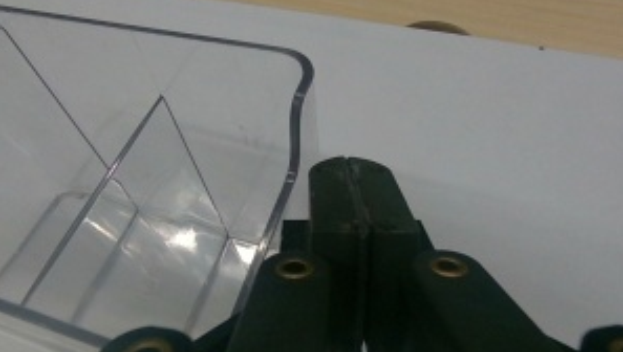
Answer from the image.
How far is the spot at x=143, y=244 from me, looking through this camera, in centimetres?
18.3 centimetres from the camera.
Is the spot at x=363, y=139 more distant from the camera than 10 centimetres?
Yes
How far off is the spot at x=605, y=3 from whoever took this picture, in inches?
Around 11.0 inches.
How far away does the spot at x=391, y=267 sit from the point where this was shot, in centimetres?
Around 7.8 centimetres.
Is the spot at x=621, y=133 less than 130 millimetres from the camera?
No
